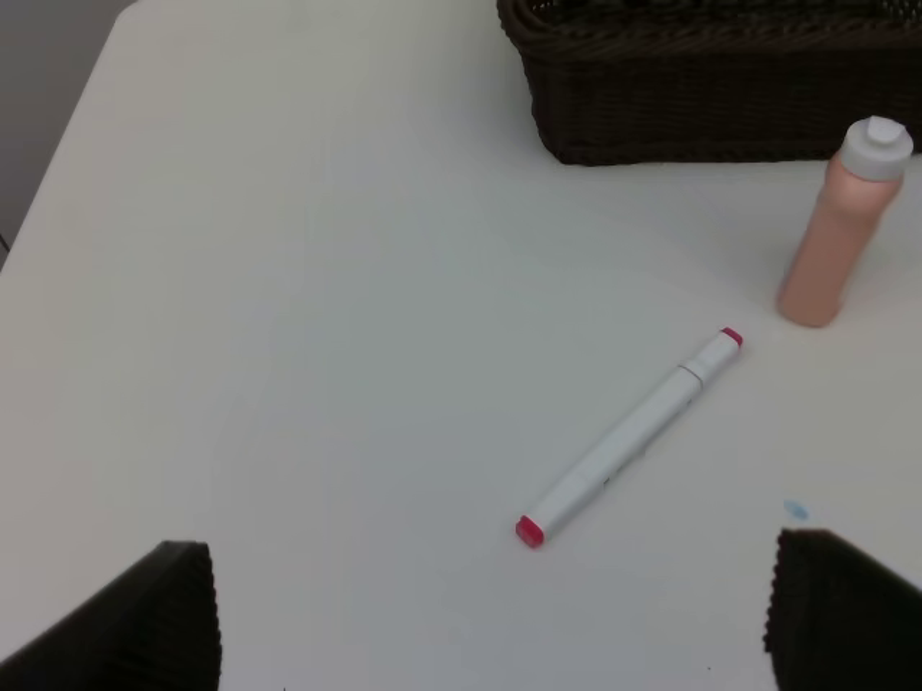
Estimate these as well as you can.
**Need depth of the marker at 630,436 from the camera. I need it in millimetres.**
approx. 384 millimetres

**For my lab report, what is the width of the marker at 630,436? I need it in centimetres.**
approx. 1.6 centimetres

